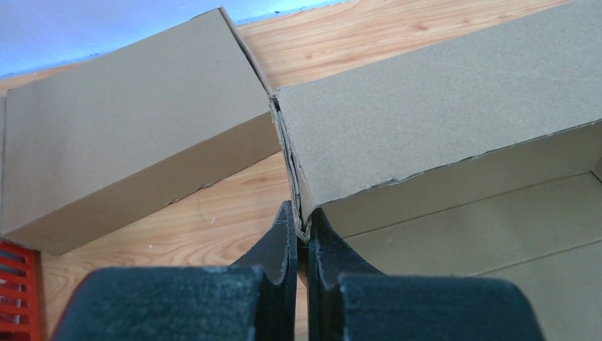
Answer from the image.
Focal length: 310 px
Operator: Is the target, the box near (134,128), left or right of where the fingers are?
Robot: It's left for the box near (134,128).
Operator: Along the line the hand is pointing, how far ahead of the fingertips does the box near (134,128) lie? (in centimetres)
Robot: Close to 13.3 centimetres.
